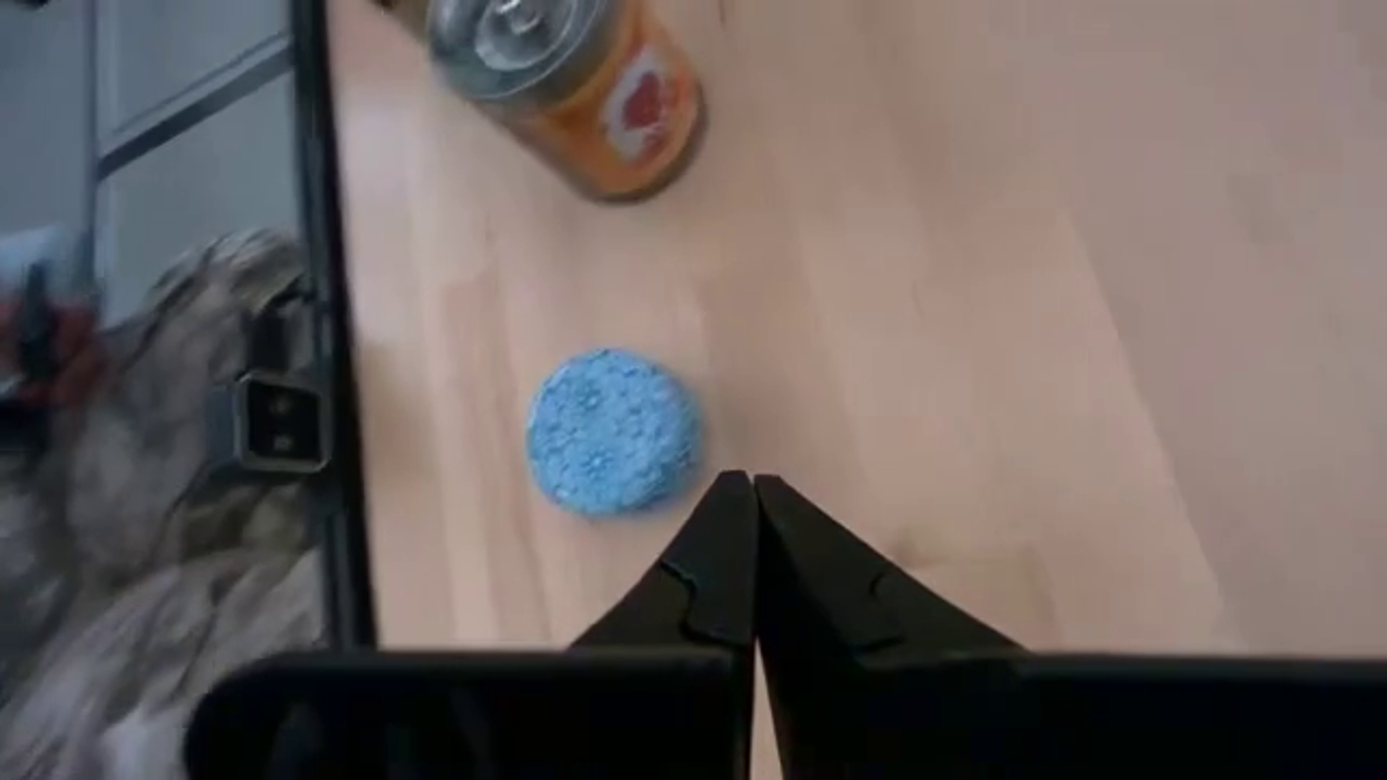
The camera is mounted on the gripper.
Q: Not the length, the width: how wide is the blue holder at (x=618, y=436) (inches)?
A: 2.6
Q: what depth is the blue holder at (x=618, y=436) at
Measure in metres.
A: 0.248
